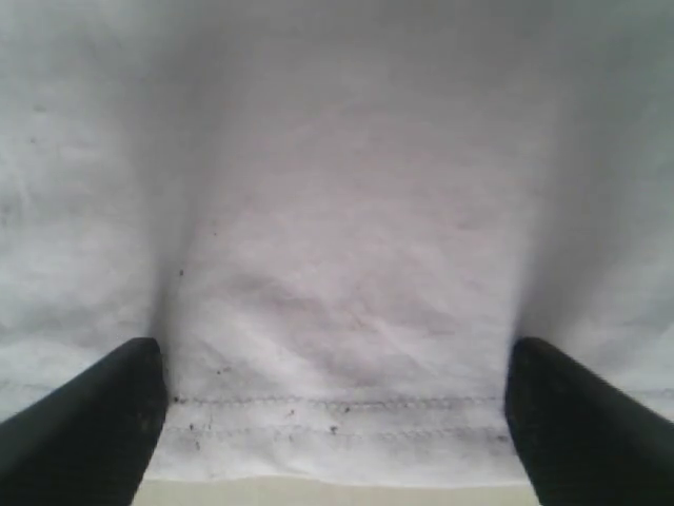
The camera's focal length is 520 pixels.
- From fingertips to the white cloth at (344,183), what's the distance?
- 4.4 centimetres.
